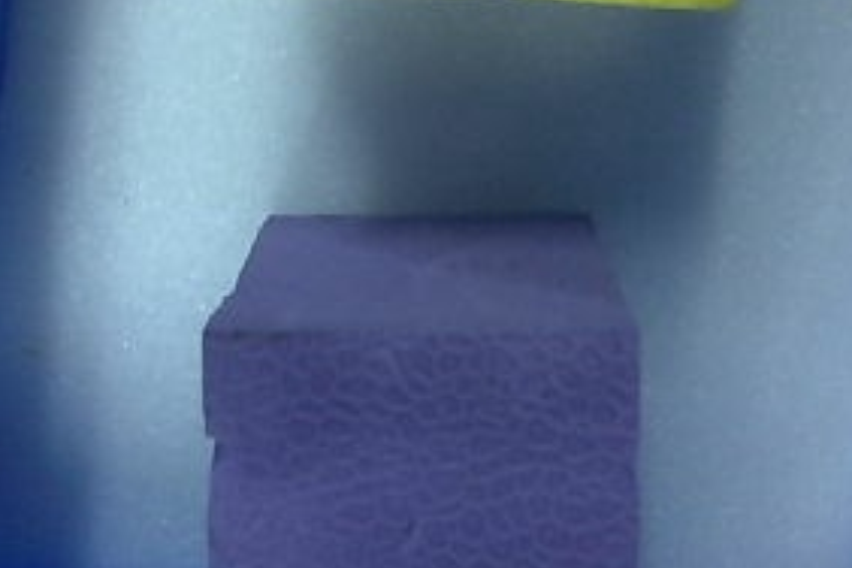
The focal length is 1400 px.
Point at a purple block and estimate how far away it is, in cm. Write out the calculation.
Pixel: (421, 382)
Endpoints: (216, 469), (635, 469)
Apparent size = 635 − 216 = 419 px
Real size ≈ 5.6 cm
Distance = focal length × real size / apparent size = 1400 × 5.6 / 419 = 18.7 cm
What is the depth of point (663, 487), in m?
0.240
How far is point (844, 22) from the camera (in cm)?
22.1
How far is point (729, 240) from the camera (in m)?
0.231
